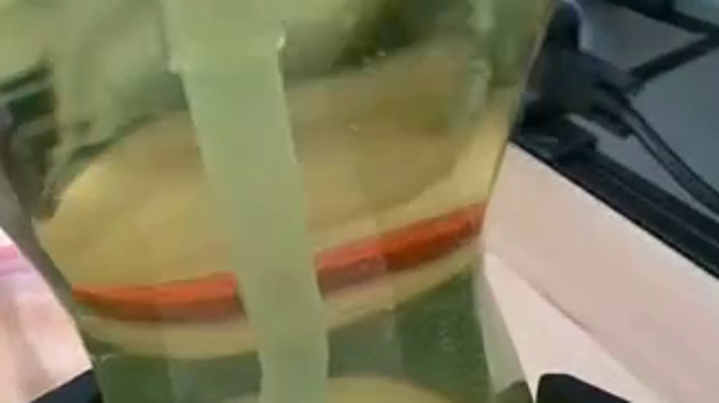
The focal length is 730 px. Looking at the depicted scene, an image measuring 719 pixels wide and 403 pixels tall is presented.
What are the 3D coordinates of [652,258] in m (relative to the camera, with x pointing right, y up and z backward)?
(0.105, -0.022, -0.276)

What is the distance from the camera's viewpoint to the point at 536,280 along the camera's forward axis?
0.889 feet

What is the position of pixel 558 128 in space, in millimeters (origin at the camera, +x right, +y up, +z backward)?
(85, 30, -333)

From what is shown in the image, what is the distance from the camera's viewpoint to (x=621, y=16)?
7.242 feet

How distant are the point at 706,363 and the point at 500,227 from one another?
0.091 meters

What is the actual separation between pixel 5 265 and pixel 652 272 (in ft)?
0.865

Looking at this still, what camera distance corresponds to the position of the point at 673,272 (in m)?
0.270

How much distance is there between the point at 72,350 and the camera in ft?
0.857

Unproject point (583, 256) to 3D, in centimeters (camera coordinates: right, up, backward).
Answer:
(8.2, -2.1, -28.0)

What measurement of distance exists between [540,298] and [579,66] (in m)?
0.100

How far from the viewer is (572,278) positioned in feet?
0.888

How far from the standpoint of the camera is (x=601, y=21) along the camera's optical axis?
221.1 centimetres

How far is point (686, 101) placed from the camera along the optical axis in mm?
1834

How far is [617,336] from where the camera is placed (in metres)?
0.247

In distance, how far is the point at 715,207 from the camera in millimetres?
282
